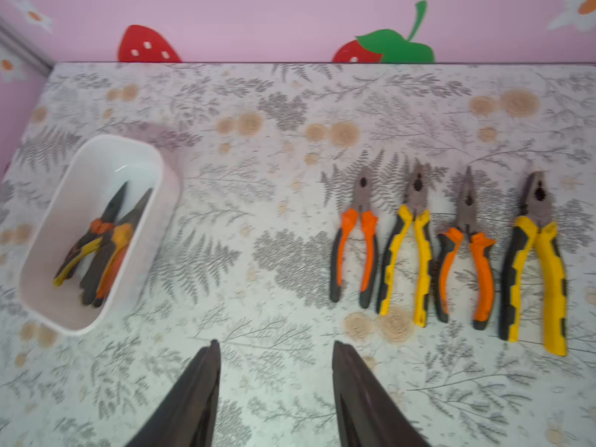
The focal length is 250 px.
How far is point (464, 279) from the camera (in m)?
0.283
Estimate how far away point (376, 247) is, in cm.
29.7
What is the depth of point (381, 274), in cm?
29.3
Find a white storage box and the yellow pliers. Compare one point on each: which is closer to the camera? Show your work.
White storage box: pixel (113, 160), depth ≈ 41.3 cm
Yellow pliers: pixel (414, 211), depth ≈ 30.0 cm
Compare the depths: 30.0 < 41.3
Closer to the camera: yellow pliers
